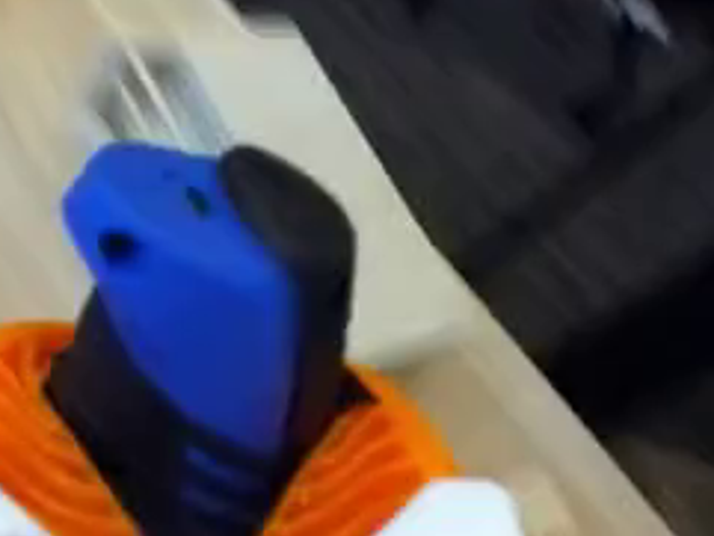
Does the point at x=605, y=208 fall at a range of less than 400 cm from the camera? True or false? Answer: true
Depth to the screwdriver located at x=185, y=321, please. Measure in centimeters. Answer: Around 15.6 cm.
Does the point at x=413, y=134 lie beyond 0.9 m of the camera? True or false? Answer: true
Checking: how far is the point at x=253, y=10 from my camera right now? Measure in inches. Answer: Depth: 84.5 in.
